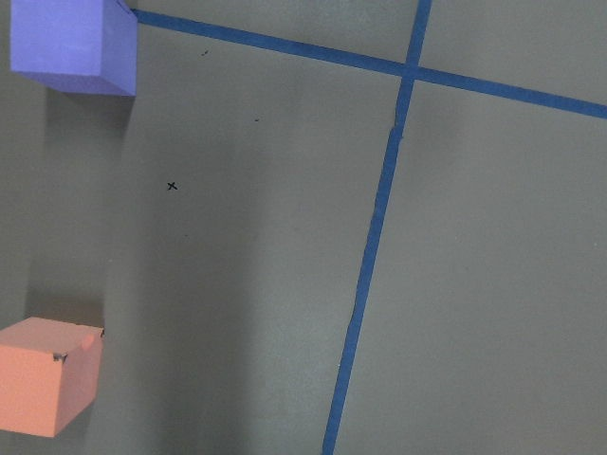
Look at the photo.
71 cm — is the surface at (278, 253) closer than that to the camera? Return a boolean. true
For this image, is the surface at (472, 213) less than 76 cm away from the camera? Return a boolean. true
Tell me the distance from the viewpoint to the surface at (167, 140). 34.7 cm
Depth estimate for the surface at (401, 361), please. 36.1 cm
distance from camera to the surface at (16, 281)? 35.5 cm
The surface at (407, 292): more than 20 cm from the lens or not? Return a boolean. true
